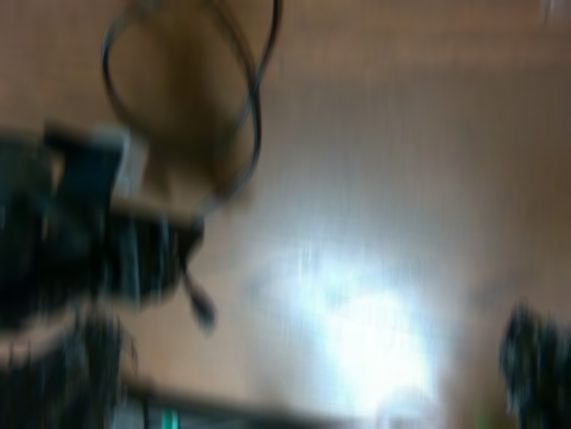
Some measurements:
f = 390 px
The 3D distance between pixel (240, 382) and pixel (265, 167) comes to 26.2 centimeters.
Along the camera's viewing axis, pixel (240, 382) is 46.7 centimeters out.
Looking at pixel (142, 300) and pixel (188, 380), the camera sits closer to pixel (142, 300).
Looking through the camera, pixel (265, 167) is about 39.3 centimeters away.
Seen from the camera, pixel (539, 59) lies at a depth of 30.1 centimeters.
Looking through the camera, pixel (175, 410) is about 49.4 centimeters away.
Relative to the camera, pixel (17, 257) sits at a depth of 21.1 centimeters.
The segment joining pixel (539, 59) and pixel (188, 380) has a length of 50.6 centimeters.
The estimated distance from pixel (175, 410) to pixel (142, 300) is 26.9 centimeters.
